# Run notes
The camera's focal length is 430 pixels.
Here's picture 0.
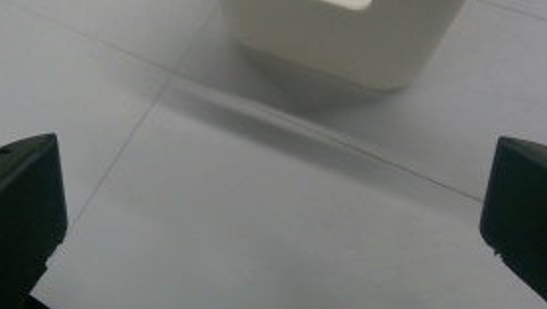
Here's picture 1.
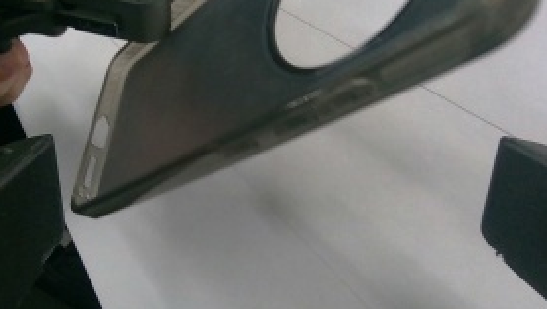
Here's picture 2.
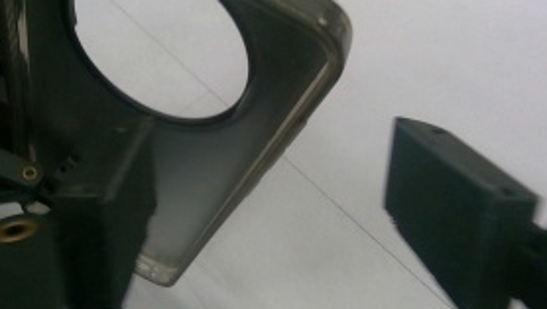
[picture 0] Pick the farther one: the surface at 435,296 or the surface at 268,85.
It's the surface at 268,85.

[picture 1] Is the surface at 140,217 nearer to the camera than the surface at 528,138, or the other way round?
The surface at 528,138.

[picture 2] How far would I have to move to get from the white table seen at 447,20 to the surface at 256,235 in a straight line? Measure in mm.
I'd say 209 millimeters.

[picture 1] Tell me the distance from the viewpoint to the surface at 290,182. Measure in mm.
It's about 221 millimeters away.

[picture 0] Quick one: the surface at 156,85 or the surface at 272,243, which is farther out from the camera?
The surface at 156,85 sits farther back.

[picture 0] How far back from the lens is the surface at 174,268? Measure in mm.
Depth: 163 millimeters.

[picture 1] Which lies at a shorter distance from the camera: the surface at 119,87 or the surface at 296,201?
That's the surface at 119,87.

